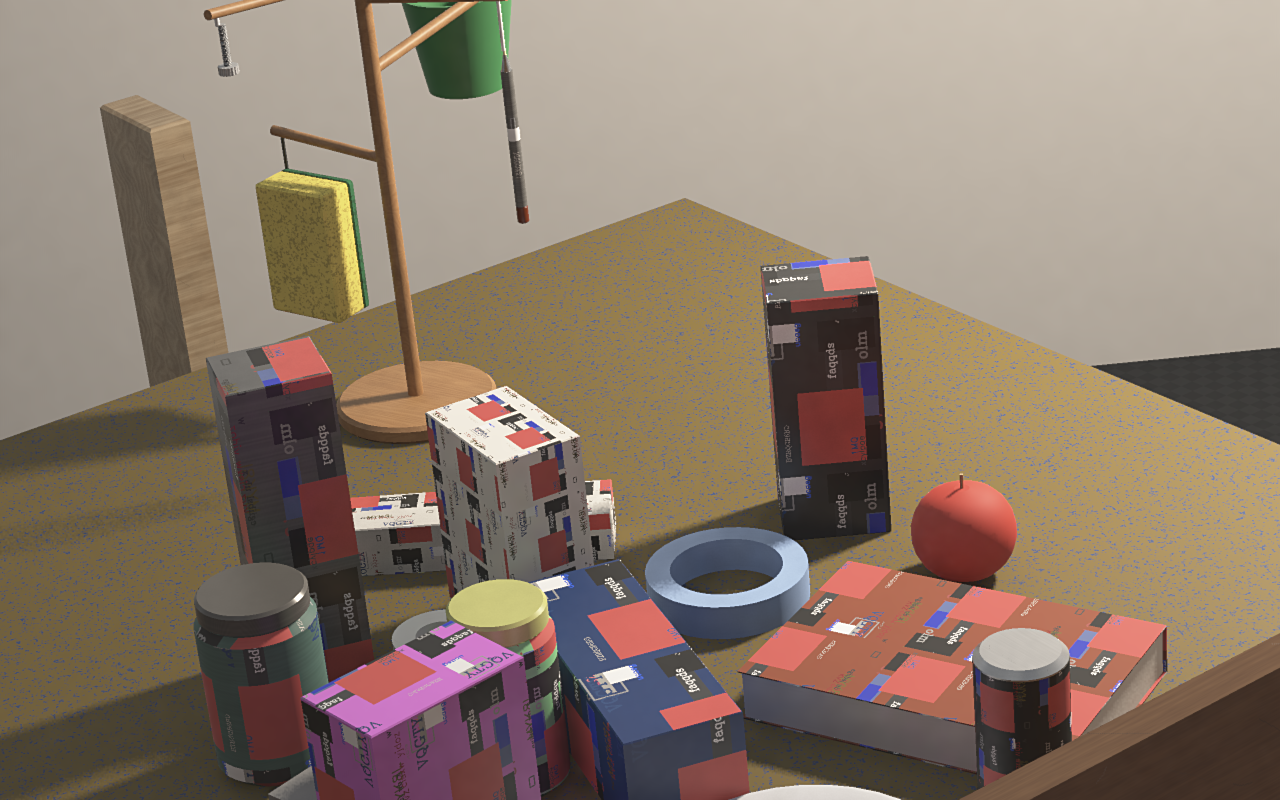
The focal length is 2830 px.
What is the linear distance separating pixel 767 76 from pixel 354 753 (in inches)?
104.61

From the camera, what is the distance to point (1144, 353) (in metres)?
4.257

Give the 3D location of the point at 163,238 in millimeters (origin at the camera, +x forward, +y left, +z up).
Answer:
(3535, 595, 202)

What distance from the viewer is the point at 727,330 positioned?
229.4cm

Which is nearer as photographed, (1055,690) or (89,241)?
(1055,690)

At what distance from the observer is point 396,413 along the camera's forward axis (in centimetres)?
217.5

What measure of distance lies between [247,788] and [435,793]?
0.870 feet

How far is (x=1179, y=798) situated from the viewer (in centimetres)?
122.8

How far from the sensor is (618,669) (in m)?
1.691

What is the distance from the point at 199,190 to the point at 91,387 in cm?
77.0

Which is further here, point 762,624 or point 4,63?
point 4,63

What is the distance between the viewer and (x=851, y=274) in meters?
1.917

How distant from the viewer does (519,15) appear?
399.0 cm

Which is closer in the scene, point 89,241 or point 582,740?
point 582,740

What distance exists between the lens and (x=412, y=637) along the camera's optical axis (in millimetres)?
1852

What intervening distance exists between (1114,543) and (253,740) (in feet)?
1.976

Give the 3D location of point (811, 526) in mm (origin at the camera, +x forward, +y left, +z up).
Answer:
(1960, -119, -88)
